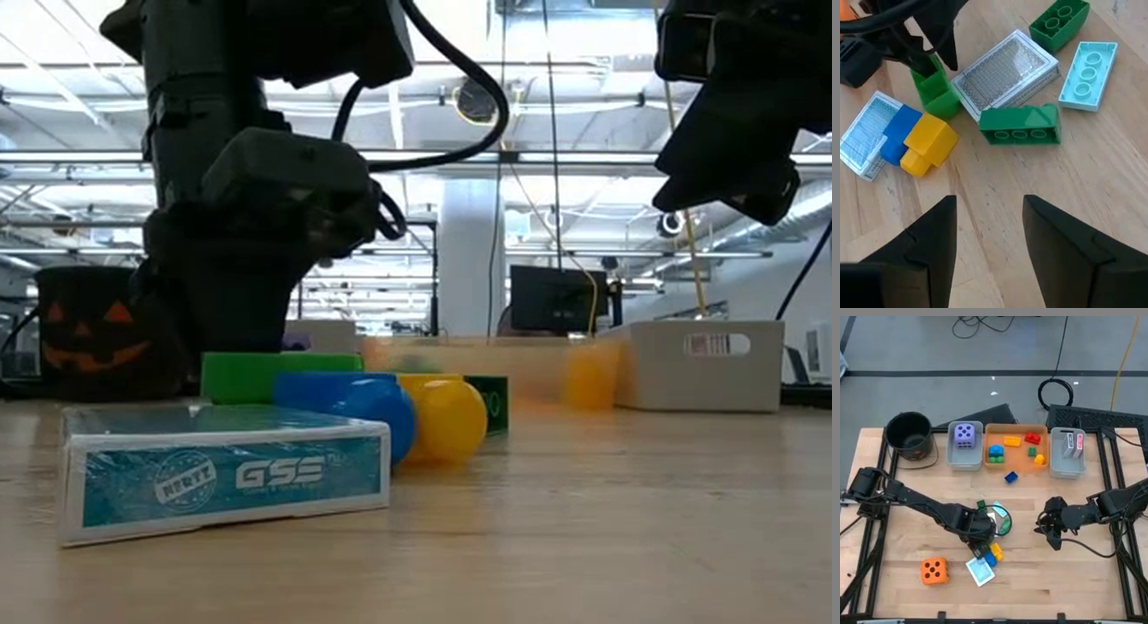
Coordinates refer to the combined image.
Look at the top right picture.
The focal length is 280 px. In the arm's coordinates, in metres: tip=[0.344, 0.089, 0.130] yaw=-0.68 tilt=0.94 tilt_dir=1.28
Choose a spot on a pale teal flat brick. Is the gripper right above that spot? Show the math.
Pale teal flat brick: pixel (1089, 76)
Where the gripper would land: (1054, 252)
Gap right in the picture ≈ 0.053 m
Gap up in the picture ≈ 0.140 m
Picture right, in the arm's axes = (cos(yaw), sin(yaw)) = (cos(-0.68), sin(-0.68)) = (0.778, -0.629)
Picture up, in the arm's axes = (-sin(yaw), cos(yaw)) = (0.629, 0.778)
Move = gap right · picture right + gap up · picture up = 0.053 · (0.778, -0.629) + 0.140 · (0.629, 0.778) = (0.129, 0.076) m
New position = tip + move = (0.344, 0.089) + (0.129, 0.076) = (0.473, 0.165) m
Length of the move = √(0.129² + 0.076²) = 0.150 m
Lined up (within 0.02 m)? 0.150 ≥ 0.02, so no
